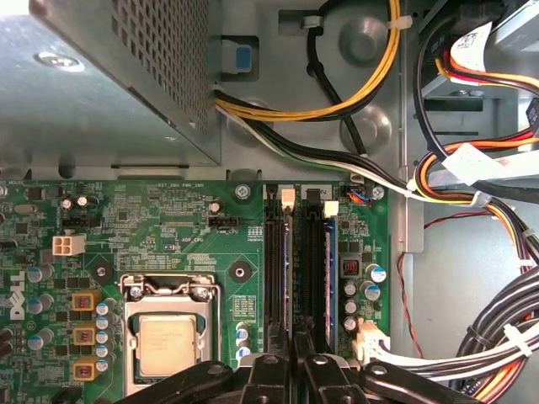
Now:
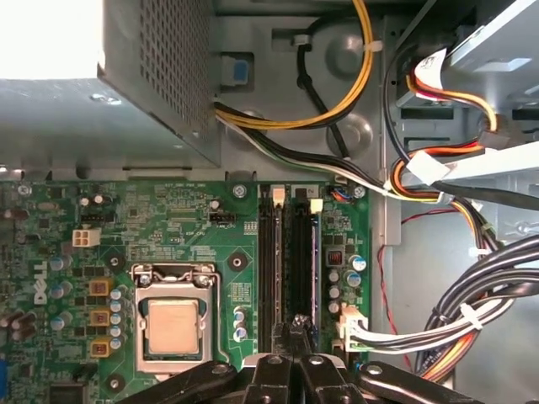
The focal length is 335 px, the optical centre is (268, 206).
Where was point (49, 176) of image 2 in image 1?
[28, 175]
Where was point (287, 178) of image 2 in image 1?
[296, 178]
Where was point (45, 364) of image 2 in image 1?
[23, 388]
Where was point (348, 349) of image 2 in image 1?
hidden
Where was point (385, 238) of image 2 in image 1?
[406, 245]
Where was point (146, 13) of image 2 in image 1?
out of view
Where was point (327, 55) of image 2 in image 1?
[340, 40]
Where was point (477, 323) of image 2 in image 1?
[525, 349]
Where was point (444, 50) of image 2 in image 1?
[488, 24]
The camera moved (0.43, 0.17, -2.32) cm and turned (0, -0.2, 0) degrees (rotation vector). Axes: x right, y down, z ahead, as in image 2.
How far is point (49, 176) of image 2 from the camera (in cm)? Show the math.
In image 1: (28, 175)
Lens distortion: small
Corrected for the turn = (28, 175) rotated by (0, 0.2, 0) degrees = (30, 175)
Parallax in x = 30 - 49 = -19 px
Pixels from centre = 30 - 268 = -238 px
Depth = (focal length · move right - pixels from centre · move ahead) / parallax = (335 · 0.43 - (-238) · (-2.32)) / (-19) = (144.05 - 552.16) / (-19) = -408.11 / (-19) = 21.5 cm
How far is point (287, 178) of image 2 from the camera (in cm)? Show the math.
In image 1: (296, 178)
Lens distortion: small
Corrected for the turn = (296, 178) rotated by (0, 0.2, 0) degrees = (297, 178)
Parallax in x = 297 - 287 = 10 px
Pixels from centre = 297 - 268 = 29 px
Depth = (focal length · move right - pixels from centre · move ahead) / parallax = (335 · 0.43 - 29 · (-2.32)) / 10 = (144.05 - (-67.28)) / 10 = 211.33 / 10 = 21.1 cm
